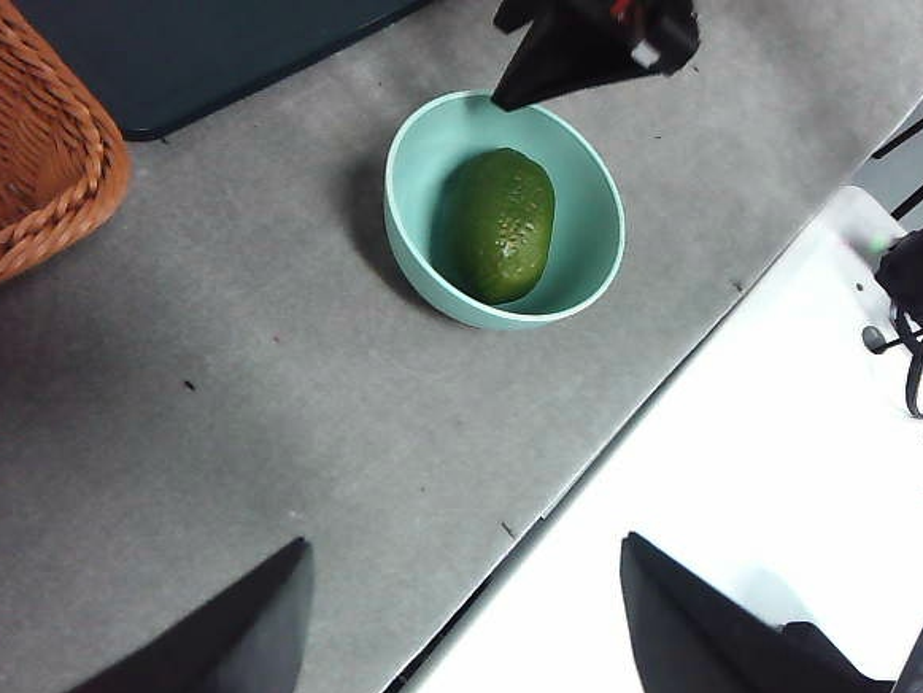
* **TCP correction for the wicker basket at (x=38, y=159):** Left: 0.172 metres and up: 0.053 metres
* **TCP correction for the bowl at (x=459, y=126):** Left: 0.006 metres and up: 0.064 metres
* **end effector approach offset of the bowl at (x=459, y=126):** 0.280 metres
